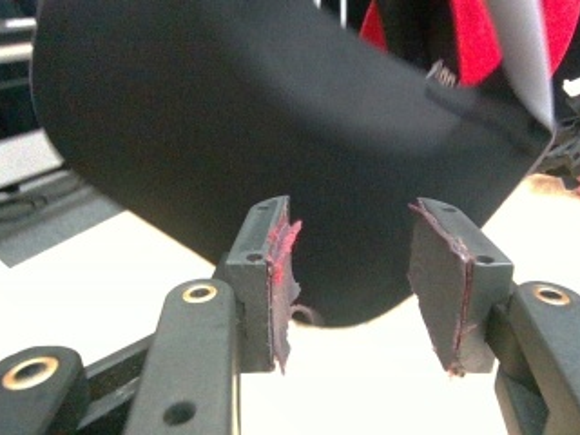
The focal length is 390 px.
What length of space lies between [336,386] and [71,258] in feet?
1.16

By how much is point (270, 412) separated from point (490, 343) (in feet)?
0.83

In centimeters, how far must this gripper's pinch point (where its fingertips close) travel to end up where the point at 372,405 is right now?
22.7

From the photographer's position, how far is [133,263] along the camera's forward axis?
1.518 ft

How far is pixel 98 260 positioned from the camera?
474 millimetres

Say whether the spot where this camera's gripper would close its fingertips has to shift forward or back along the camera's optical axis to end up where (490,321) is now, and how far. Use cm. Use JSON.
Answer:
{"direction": "back", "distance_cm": 3.7}

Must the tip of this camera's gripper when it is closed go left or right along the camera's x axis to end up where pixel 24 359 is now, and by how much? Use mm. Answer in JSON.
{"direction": "left", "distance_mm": 56}

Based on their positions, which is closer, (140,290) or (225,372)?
(225,372)

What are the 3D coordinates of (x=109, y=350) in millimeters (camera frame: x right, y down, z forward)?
(-159, 118, 358)

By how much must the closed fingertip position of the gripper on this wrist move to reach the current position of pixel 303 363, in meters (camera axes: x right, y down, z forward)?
(-0.005, 0.114, 0.214)

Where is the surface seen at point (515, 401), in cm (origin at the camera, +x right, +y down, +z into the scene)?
(3.9, 3.2, 6.4)

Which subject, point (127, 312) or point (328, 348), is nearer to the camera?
point (328, 348)

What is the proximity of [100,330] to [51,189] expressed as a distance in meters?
1.96

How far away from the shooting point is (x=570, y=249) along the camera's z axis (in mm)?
426

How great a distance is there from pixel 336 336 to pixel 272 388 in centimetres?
7.3

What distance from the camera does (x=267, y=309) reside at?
7.7 cm

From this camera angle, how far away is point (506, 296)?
7.4 centimetres

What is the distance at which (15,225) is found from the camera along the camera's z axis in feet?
5.74

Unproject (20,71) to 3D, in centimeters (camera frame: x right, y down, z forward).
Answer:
(-113.2, -61.6, 172.8)

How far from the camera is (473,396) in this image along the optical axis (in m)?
0.29

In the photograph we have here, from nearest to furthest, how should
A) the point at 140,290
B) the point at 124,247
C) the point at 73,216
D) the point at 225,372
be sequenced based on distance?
the point at 225,372 → the point at 140,290 → the point at 124,247 → the point at 73,216

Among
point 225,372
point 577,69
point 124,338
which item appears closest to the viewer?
point 225,372

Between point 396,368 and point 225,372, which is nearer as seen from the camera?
point 225,372

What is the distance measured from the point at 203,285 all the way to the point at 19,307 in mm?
434

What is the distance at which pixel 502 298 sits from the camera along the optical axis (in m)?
0.07

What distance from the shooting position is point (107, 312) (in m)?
0.40

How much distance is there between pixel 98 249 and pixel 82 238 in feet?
0.13
